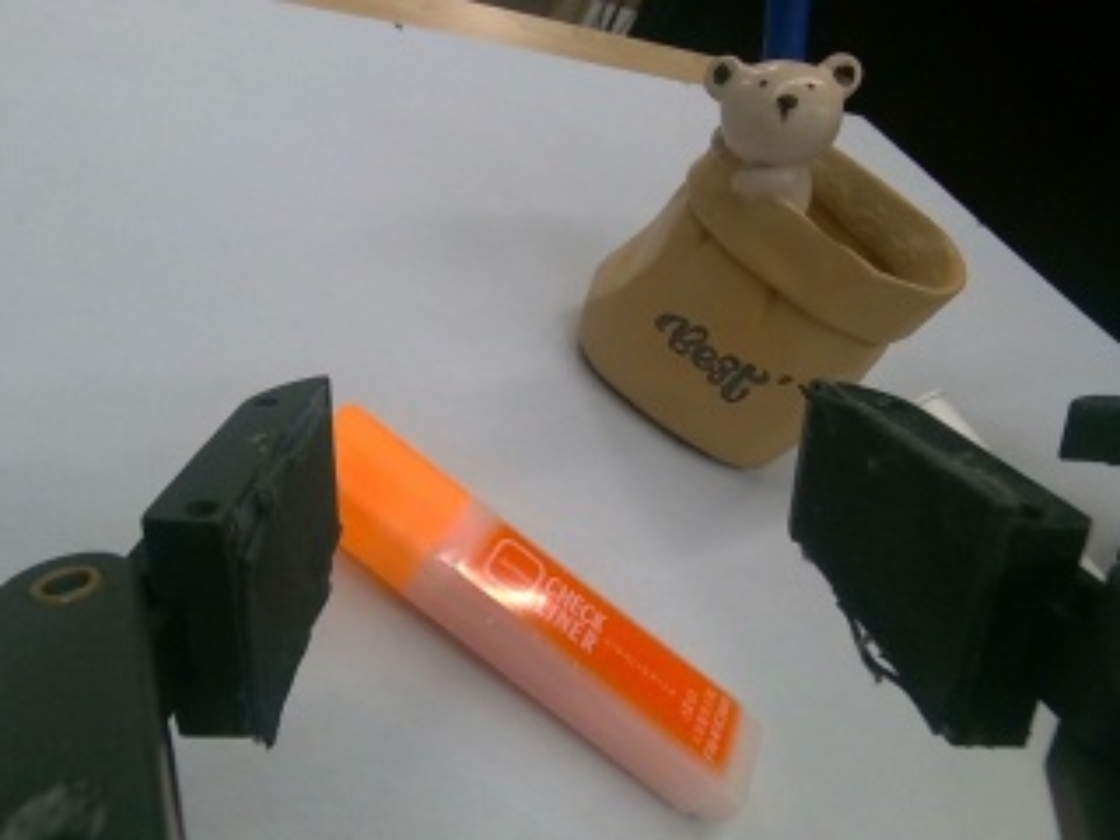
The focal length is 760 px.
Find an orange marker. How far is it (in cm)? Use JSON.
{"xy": [628, 691], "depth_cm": 15.2}
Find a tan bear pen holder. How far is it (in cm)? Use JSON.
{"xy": [754, 299], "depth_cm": 19.8}
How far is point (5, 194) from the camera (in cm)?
19.6
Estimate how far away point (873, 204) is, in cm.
22.9
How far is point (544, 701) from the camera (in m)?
0.156
